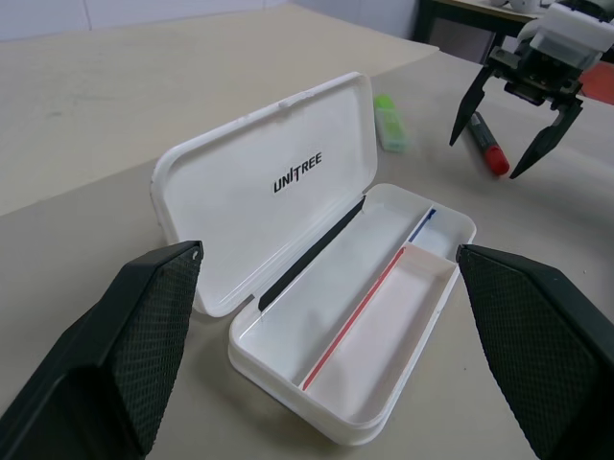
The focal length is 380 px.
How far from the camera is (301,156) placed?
192 millimetres

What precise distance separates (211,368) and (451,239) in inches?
7.03

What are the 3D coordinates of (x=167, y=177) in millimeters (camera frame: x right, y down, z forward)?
(-43, -17, 116)

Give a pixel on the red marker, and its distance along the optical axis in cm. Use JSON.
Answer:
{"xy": [488, 149], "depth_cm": 34.9}

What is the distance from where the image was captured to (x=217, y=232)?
0.147 m

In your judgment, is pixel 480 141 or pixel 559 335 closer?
pixel 559 335

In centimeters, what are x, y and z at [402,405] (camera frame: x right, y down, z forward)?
(4.1, 7.5, 16.0)

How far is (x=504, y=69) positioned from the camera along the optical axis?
0.974 feet

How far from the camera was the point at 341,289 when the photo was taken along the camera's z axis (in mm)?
208

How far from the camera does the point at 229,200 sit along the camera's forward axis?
15.1 centimetres

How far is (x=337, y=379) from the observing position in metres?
0.163

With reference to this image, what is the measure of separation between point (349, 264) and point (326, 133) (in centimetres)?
7.8

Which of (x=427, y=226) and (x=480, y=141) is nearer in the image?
(x=427, y=226)

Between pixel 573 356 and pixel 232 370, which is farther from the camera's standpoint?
pixel 232 370

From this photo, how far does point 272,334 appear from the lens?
0.582ft

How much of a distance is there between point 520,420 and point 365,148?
0.659ft

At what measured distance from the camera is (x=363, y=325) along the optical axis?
0.190m

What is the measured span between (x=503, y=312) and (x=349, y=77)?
173mm
